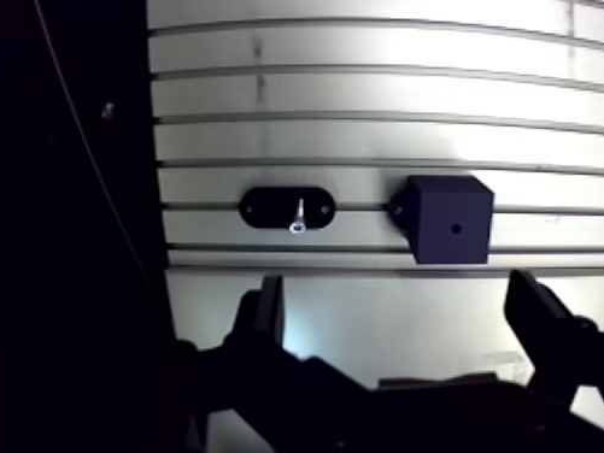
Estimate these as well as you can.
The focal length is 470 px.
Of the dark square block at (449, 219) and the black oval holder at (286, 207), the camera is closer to the dark square block.
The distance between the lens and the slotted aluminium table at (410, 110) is forty-seven centimetres.
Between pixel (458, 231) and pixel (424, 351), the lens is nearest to pixel (458, 231).
